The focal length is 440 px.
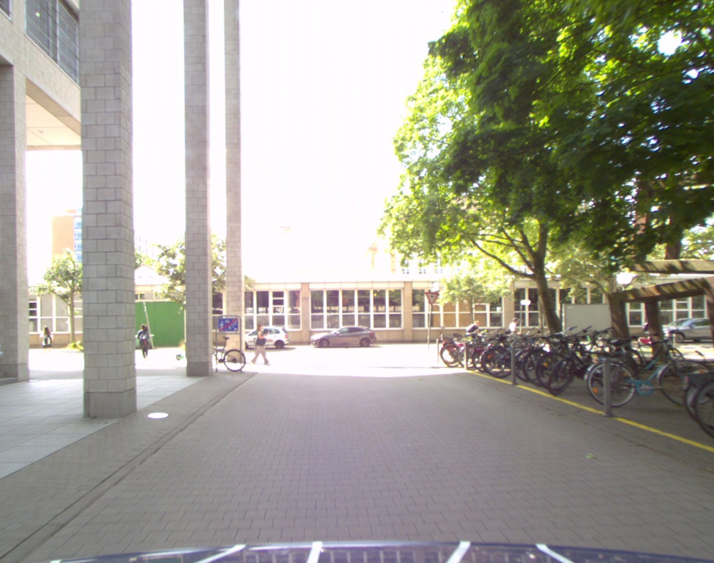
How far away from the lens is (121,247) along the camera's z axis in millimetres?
6699

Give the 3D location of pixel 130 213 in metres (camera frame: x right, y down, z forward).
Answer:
(-3.74, -1.11, 7.05)

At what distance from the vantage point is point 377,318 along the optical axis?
33.5 m

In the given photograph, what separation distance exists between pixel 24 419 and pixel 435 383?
8.66 m

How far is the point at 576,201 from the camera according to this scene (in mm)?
6319

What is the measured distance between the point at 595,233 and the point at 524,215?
1068 mm

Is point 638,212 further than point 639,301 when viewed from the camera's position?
No

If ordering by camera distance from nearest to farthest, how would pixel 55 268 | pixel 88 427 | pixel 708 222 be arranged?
pixel 708 222, pixel 88 427, pixel 55 268

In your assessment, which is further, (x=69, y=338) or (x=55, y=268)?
(x=69, y=338)

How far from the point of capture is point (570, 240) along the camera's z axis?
7.56 m

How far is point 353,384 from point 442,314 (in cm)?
2360

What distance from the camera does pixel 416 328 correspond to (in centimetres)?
3353

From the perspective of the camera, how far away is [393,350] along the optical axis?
2734 centimetres

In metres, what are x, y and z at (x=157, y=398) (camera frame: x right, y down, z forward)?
(-4.30, 2.52, 8.86)

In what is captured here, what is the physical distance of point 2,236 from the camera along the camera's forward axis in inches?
453

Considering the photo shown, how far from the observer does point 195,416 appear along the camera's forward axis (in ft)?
23.9

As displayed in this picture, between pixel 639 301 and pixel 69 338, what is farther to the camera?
pixel 69 338

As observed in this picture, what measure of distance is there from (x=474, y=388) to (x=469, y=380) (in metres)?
1.27

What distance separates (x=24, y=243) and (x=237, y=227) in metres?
7.36

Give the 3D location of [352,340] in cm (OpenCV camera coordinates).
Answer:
(-31, 401, 2894)

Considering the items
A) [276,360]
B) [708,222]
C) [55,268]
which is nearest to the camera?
[708,222]

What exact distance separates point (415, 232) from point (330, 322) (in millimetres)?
19147

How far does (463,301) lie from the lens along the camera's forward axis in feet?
112
